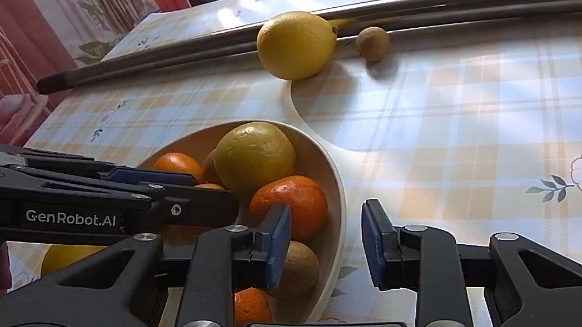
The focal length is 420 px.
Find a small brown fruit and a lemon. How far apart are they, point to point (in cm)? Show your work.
Small brown fruit: at (373, 43), depth ≈ 31.3 cm
Lemon: at (297, 44), depth ≈ 31.2 cm
Difference across the image ≈ 5.8 cm
Depth difference = 31.3 − 31.2 = 0.1 cm
Distance = √(difference across the image² + depth difference²) = √(5.8² + 0.1²) = 5.8 cm
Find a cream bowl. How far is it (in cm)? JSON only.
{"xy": [338, 197], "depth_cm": 19.9}
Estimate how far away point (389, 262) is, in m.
0.095
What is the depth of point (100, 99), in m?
0.500
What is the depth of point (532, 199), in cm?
18.4
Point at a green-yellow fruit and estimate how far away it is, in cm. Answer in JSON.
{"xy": [255, 161], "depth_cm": 22.2}
